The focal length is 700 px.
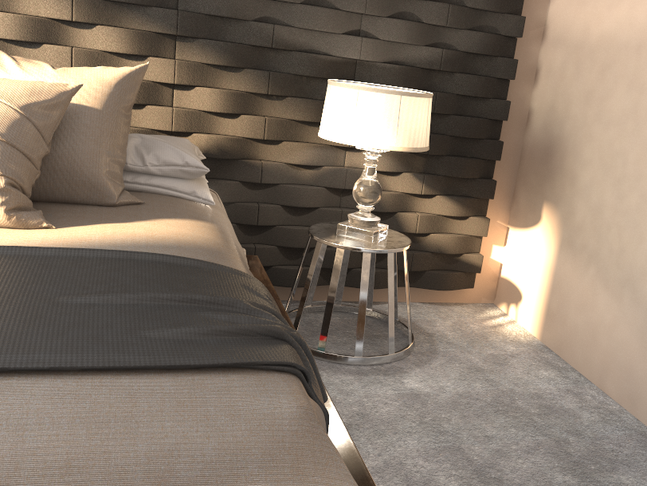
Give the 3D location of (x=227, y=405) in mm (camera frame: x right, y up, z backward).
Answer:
(-175, -297, -1295)

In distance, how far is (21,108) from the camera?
6.93ft

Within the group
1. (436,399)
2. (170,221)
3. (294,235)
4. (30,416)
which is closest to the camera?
(30,416)

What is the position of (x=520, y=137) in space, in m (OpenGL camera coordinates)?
(1.02, 0.55, -3.59)

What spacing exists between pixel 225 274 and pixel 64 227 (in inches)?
21.5

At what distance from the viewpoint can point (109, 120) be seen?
2.42 meters

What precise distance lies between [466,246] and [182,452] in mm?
2624

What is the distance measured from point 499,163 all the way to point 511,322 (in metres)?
0.83

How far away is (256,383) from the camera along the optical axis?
1.38 meters

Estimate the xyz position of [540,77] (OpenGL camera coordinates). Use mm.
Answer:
(1088, 826, -3459)

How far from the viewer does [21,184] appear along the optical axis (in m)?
2.05

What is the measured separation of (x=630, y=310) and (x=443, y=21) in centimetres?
154

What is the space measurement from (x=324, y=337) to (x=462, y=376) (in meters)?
0.59

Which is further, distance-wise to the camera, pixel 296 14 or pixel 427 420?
pixel 296 14

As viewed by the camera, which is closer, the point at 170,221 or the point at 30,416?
the point at 30,416

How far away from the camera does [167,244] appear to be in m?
2.08

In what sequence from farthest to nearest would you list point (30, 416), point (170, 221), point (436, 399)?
point (436, 399) > point (170, 221) > point (30, 416)

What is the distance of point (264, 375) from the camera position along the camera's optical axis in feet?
4.63

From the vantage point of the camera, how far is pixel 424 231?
3508mm

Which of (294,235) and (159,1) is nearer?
(159,1)

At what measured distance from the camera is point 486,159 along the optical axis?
3487 millimetres

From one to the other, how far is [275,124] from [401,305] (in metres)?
1.15

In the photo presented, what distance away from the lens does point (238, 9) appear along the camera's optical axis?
9.87 ft
